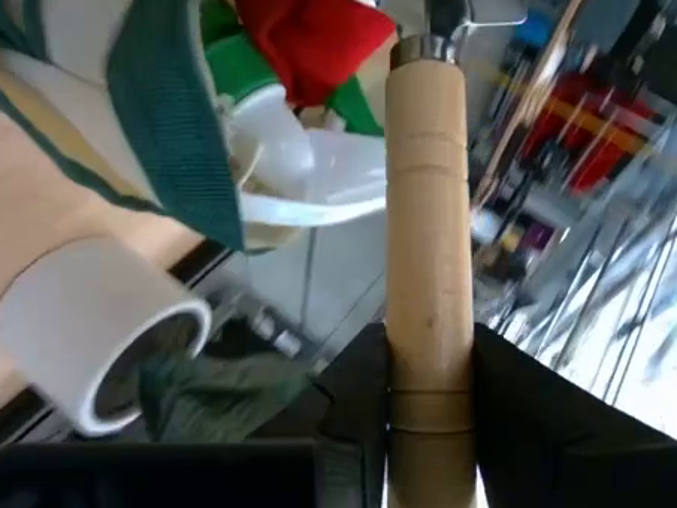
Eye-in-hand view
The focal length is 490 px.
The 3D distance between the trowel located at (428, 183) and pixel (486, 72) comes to 4.15 m.
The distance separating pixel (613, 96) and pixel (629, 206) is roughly 1.12 m.
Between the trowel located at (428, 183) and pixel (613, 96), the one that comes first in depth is the trowel located at (428, 183).
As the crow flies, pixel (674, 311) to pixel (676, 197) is 1.17 m.
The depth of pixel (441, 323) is 0.09 m.
